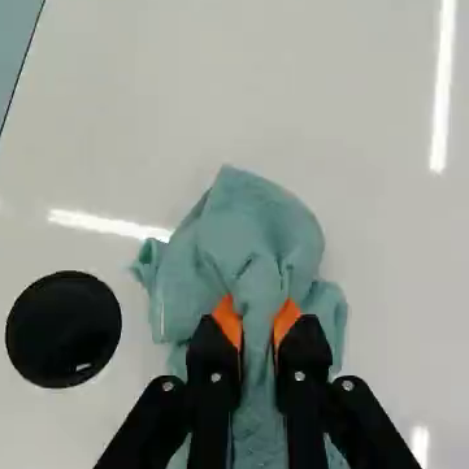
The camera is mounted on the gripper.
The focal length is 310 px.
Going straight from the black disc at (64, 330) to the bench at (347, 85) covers 32.5 cm.
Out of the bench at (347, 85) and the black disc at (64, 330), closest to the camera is the black disc.
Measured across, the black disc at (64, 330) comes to 9.2 cm.
